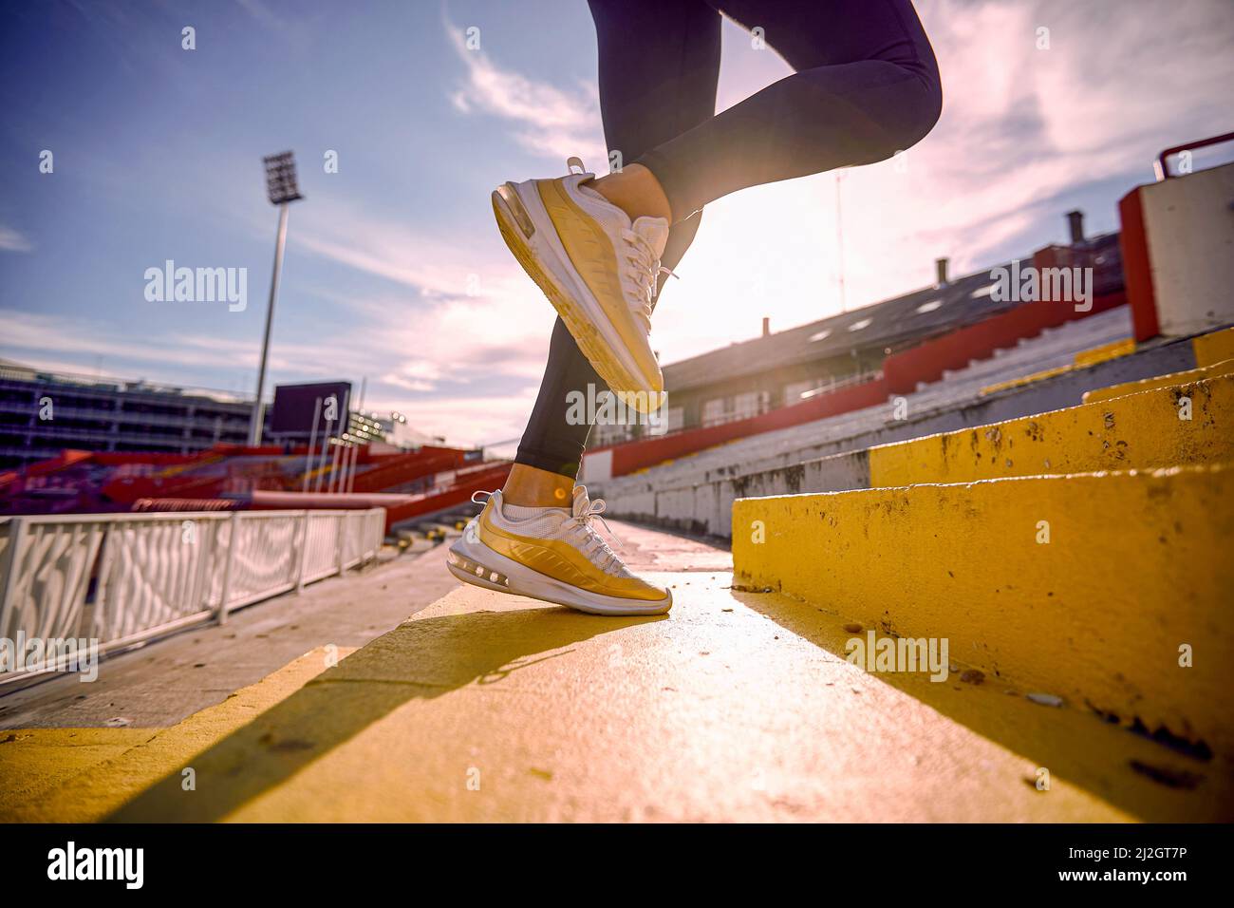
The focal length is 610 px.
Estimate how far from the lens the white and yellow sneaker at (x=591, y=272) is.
23.7 inches

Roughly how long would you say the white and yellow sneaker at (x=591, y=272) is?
9.8 inches

